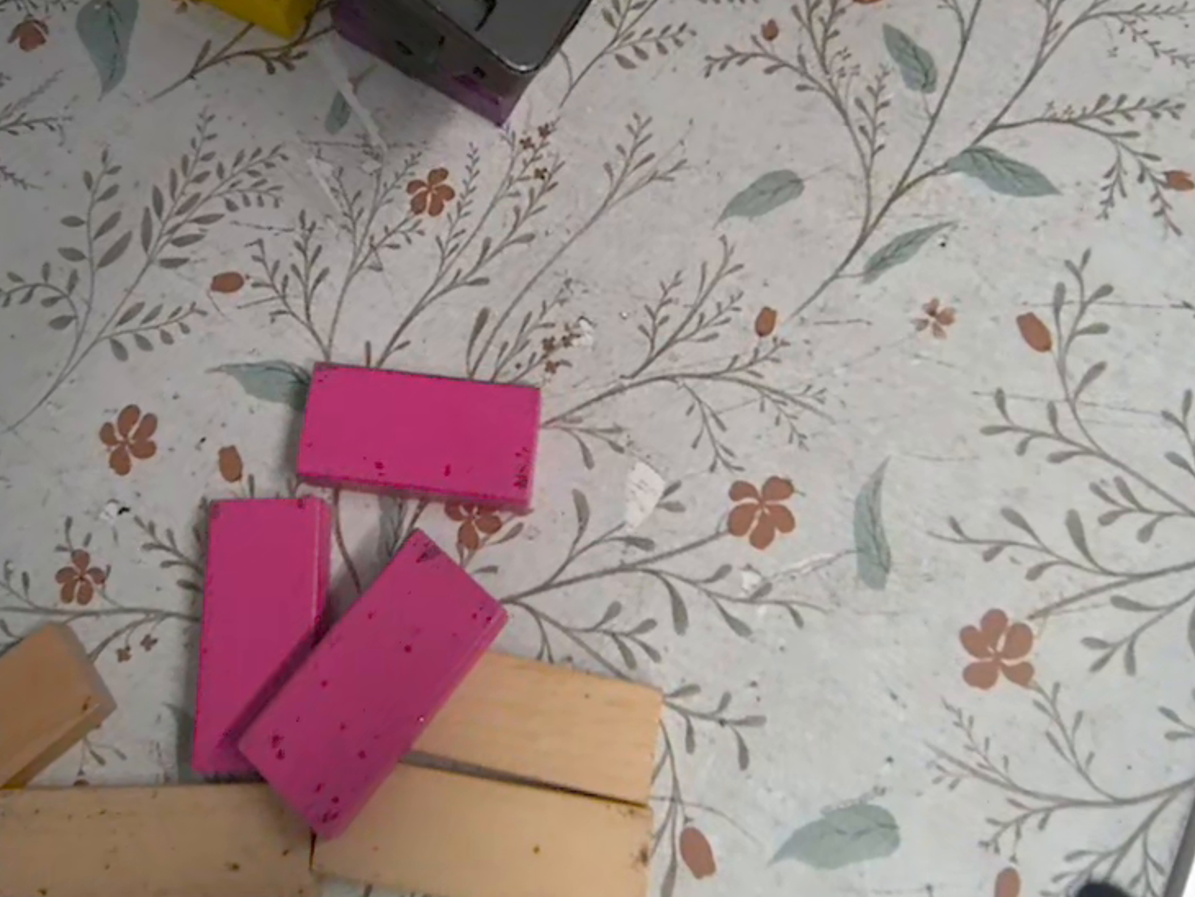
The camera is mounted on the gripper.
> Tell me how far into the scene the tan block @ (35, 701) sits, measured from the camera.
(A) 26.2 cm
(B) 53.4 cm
A
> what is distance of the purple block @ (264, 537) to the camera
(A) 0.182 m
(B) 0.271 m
B
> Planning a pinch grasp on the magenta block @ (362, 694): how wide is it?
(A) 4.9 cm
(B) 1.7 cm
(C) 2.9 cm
C
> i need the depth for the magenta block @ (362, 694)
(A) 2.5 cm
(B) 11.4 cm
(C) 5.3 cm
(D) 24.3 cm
D
